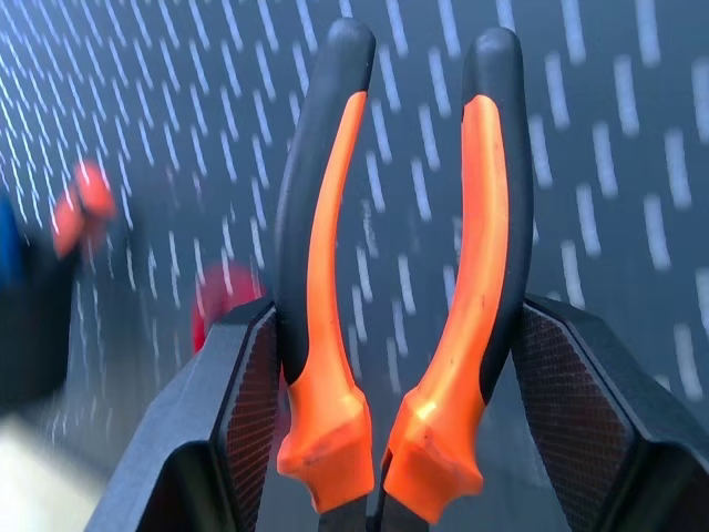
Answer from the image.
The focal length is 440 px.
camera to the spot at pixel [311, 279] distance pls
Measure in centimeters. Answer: roughly 8.4 cm
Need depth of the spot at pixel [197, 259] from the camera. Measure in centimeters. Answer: roughly 21.1 cm
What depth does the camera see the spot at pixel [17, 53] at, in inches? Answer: roughly 10.1 in
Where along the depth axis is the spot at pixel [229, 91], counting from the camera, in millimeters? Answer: roughly 188 mm
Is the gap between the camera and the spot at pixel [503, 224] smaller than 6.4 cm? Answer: no
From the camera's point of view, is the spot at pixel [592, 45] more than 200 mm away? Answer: no
